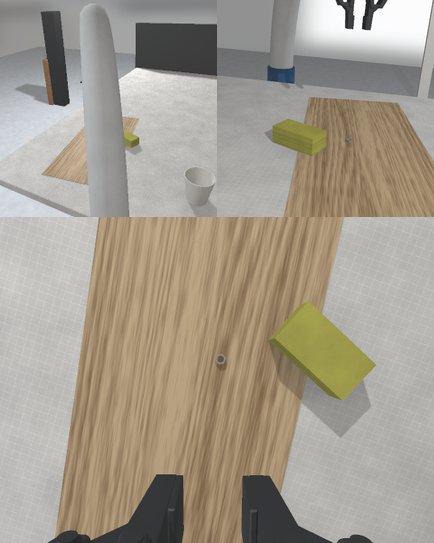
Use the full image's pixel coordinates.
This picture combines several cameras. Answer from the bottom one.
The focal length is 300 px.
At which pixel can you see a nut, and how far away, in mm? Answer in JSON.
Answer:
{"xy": [223, 356], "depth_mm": 295}

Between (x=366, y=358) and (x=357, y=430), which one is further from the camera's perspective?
(x=357, y=430)

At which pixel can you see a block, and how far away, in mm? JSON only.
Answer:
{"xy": [321, 351], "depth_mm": 270}

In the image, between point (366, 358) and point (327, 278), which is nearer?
point (366, 358)

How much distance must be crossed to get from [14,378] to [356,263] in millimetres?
357

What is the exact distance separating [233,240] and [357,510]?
0.993ft

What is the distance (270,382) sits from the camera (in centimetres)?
30.3

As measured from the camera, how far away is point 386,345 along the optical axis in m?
0.304

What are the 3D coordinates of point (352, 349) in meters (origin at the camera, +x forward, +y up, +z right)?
(0.271, 0.027, 0.120)

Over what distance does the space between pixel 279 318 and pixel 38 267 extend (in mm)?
241

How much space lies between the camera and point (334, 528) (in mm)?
320

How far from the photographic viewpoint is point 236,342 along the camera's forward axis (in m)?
0.299

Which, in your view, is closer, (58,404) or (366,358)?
(366,358)

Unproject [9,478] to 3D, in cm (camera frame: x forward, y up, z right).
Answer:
(30.8, -10.5, -22.1)

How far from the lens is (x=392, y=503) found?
0.319 m

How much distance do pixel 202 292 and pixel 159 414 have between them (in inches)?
5.04

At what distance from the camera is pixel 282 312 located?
0.298 meters

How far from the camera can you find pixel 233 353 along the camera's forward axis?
11.81 inches

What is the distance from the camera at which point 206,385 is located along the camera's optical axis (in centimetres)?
30.2
